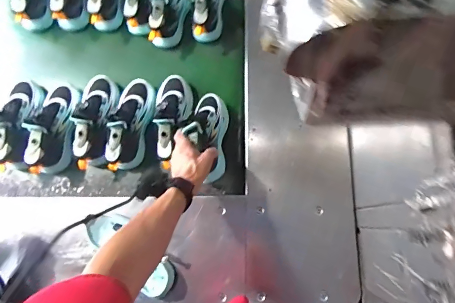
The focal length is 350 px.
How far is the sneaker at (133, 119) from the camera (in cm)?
80.0
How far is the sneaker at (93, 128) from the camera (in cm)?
79.9
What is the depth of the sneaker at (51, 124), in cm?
78.9
